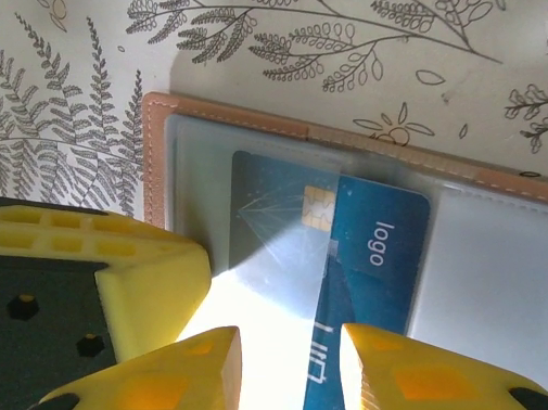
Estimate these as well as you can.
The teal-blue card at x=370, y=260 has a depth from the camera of 10.7 cm.
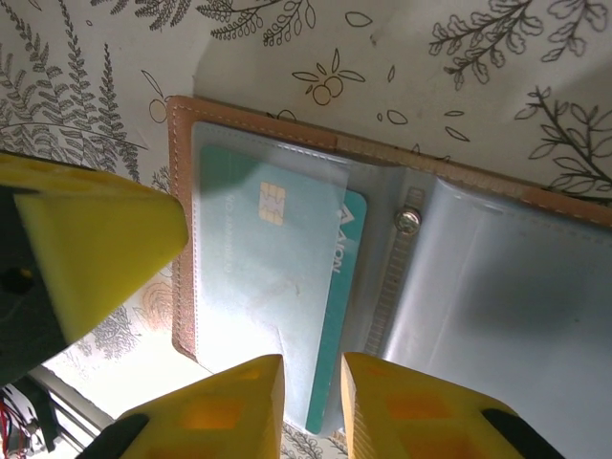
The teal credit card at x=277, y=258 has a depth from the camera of 10.6 cm.
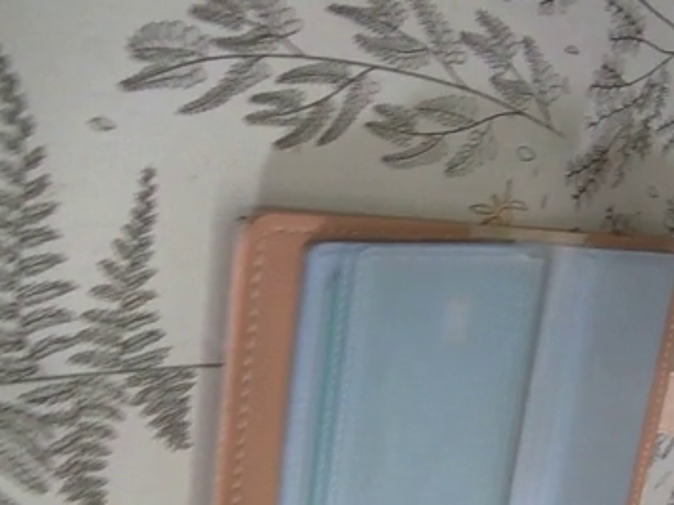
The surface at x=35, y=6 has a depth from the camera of 10.4 cm.
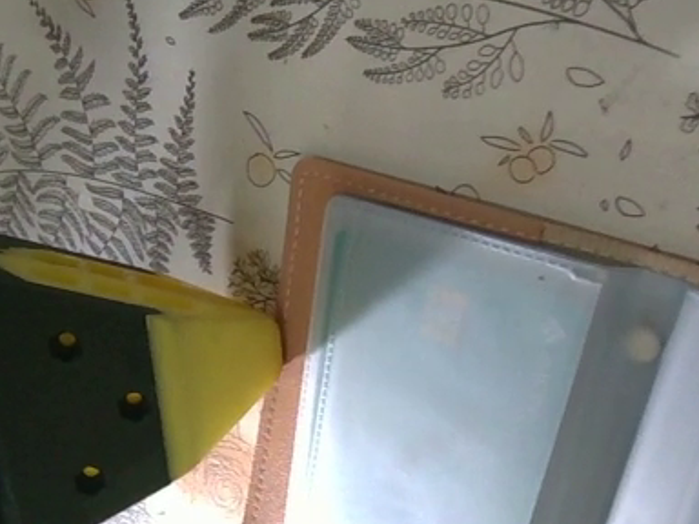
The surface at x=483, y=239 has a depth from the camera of 13.0 cm.
